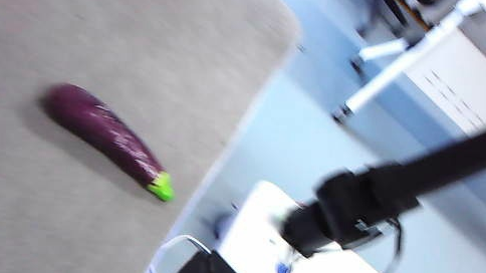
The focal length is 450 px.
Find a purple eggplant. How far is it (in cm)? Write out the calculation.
Location: (104, 137)
Opposite edges: (102, 153), (124, 123)
Size in pixels = sqrt((124 - 102)^2 + (153 - 123)^2) = 37 px
True size: about 4.1 cm
Distance = focal length * true size / size in pixels = 450 * 4.1 / 37 = 49.9 cm
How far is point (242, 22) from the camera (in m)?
0.751
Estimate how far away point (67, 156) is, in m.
0.479
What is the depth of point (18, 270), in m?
0.407
